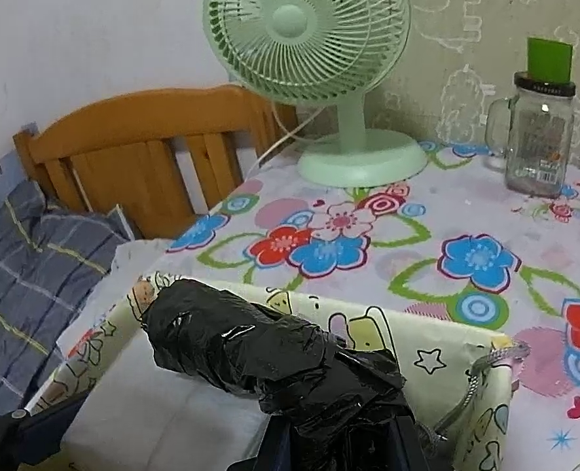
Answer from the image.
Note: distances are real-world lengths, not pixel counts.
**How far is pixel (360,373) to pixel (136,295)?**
146 millimetres

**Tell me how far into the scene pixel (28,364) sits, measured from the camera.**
689 millimetres

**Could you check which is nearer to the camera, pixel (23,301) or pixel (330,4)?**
Pixel (330,4)

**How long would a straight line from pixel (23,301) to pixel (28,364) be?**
159 millimetres

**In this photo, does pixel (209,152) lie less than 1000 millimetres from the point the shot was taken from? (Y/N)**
Y

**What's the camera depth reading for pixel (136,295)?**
214 millimetres

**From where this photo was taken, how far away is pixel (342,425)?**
106 millimetres

